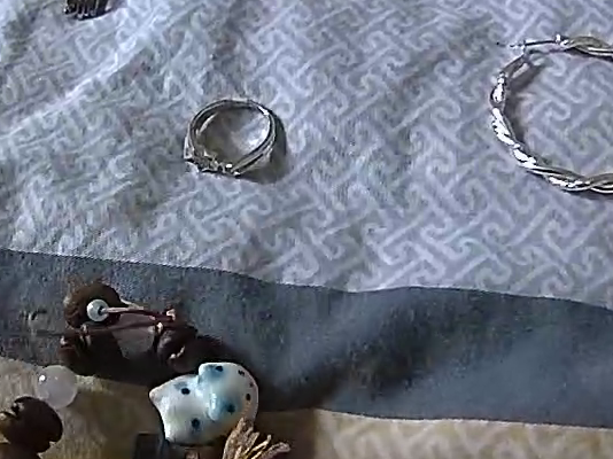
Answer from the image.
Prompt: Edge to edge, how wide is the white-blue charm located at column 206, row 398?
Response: The physical width of the white-blue charm located at column 206, row 398 comes out to 17 millimeters.

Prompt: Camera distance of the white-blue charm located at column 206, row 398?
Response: The range from the camera to the white-blue charm located at column 206, row 398 is 113 millimeters.

